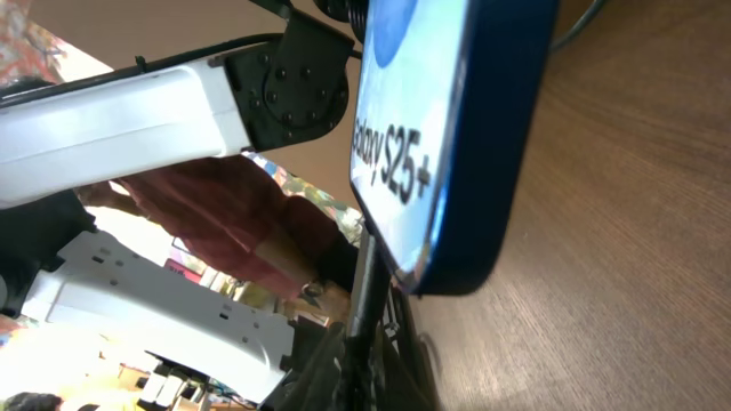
distance from the surface at (656, 328) to the surface at (661, 291) (cm): 2.5
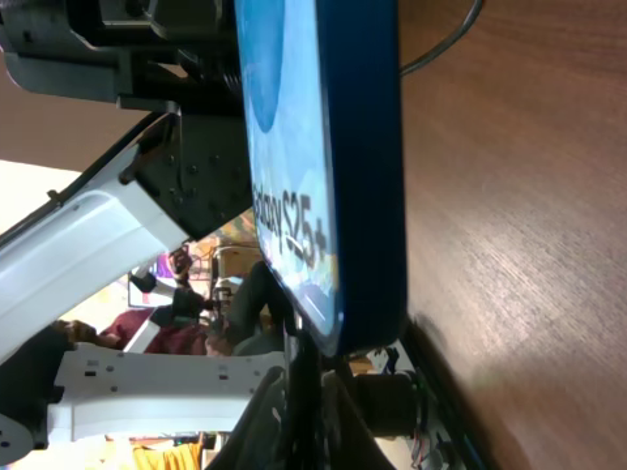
distance from the surface at (525, 95) to the surface at (436, 380) (cm): 29.7
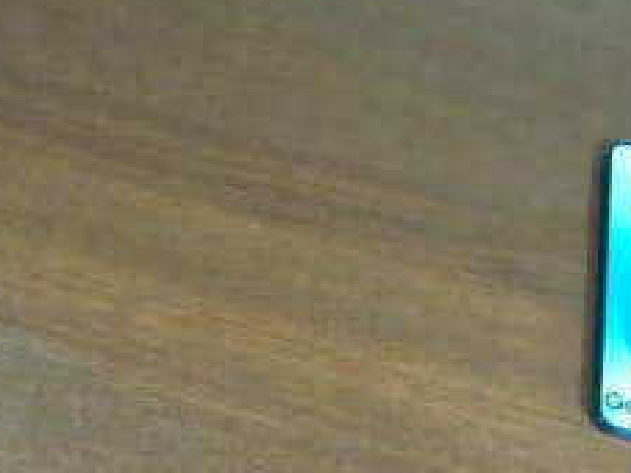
distance from the surface at (279, 173) to the surface at (204, 121) (cm): 4.6
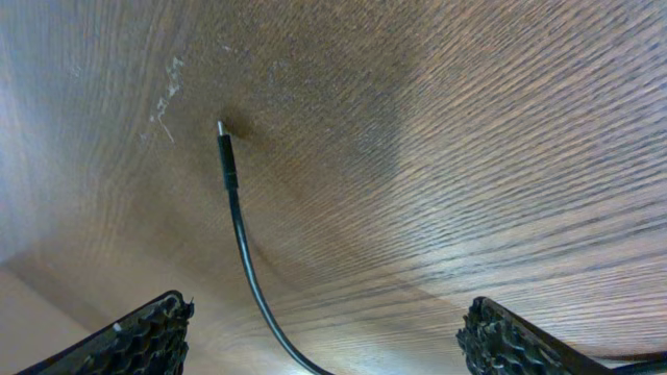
distance from the surface at (221, 41) to the surface at (585, 131) (cm): 13.1
